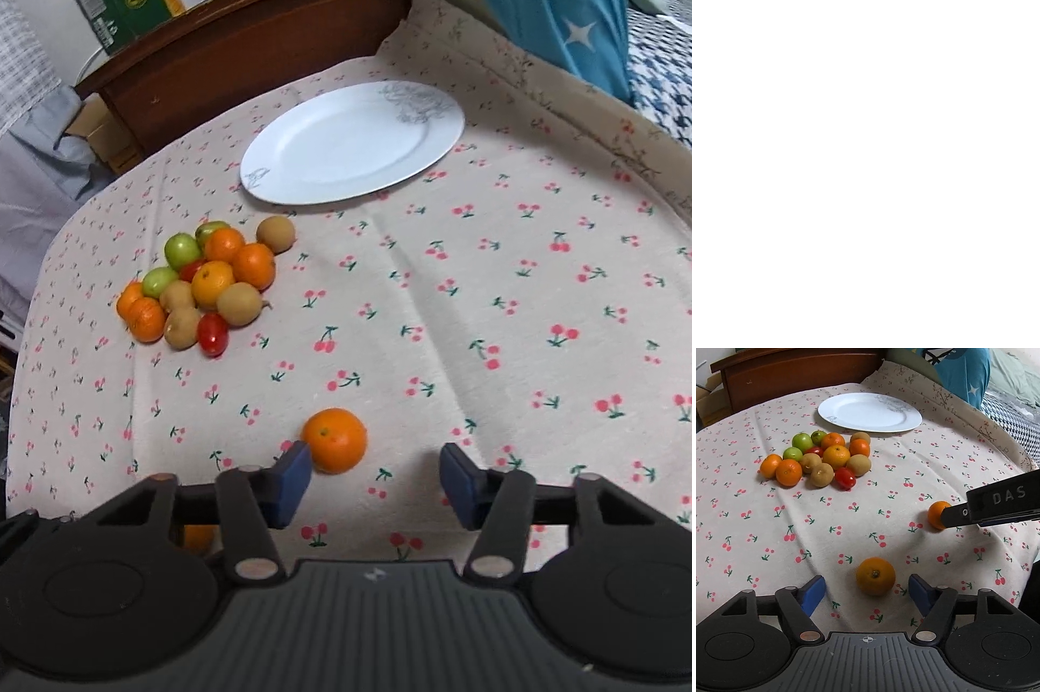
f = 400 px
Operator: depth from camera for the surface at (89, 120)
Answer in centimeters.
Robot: about 59.1 cm
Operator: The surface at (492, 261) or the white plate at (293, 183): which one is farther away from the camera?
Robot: the white plate at (293, 183)
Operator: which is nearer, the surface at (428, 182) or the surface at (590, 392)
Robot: the surface at (590, 392)
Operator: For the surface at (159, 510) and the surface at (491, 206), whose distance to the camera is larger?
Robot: the surface at (491, 206)
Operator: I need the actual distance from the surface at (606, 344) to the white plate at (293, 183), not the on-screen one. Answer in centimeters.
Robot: about 25.8 cm
